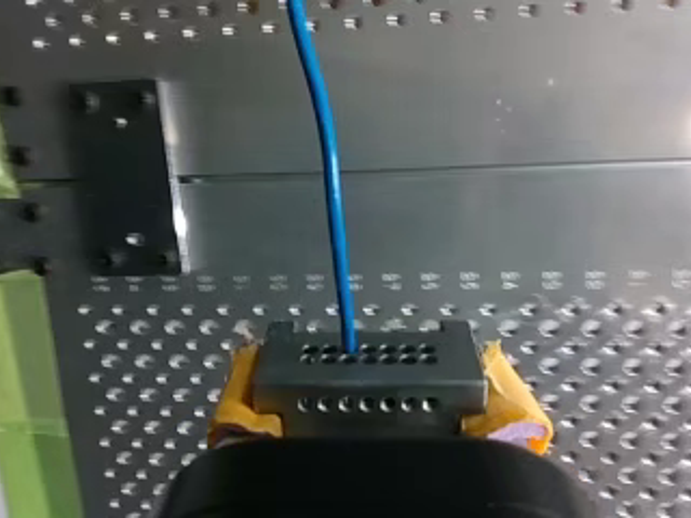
Question: What distance is the point at column 214, row 115 from the camera at?
a: 47.8 cm
b: 32.9 cm
c: 101.1 cm
d: 69.5 cm
Answer: b: 32.9 cm

Question: Report the depth value at the point at column 208, row 80.
a: 19.7 cm
b: 32.6 cm
c: 11.9 cm
Answer: b: 32.6 cm

Question: Give me the depth of the point at column 262, row 290.
a: 34.5 cm
b: 181.5 cm
c: 60.0 cm
d: 104.4 cm
Answer: a: 34.5 cm

Question: does the point at column 394, row 154 sit further than 63 cm away from the lens
a: No
b: Yes
Answer: a: No

